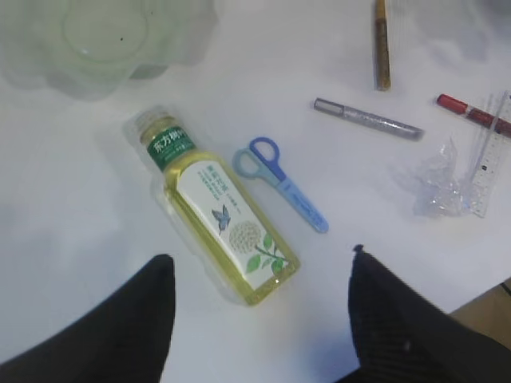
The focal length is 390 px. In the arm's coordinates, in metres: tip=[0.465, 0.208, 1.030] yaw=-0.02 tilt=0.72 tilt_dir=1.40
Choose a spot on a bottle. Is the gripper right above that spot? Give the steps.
Bottle: pixel (216, 216)
Spot straight below the gripper: (219, 305)
Gap right in the picture ≈ -0.008 m
Gap up in the picture ≈ 0.070 m
Picture right, in the arm's axes = (cos(yaw), sin(yaw)) = (cos(-0.02), sin(-0.02)) = (1.000, -0.020)
Picture up, in the arm's axes = (-sin(yaw), cos(yaw)) = (0.020, 1.000)
Move = gap right × picture right + gap up × picture up = -0.008 × (1.000, -0.020) + 0.070 × (0.020, 1.000) = (-0.007, 0.070) m
Target = tip + move = (0.465, 0.208) + (-0.007, 0.070) = (0.458, 0.278) m
Length of the move = √((-0.007)² + 0.070²) = 0.070 m
Lined up (within 0.02 m)? 0.070 ≥ 0.02, so no
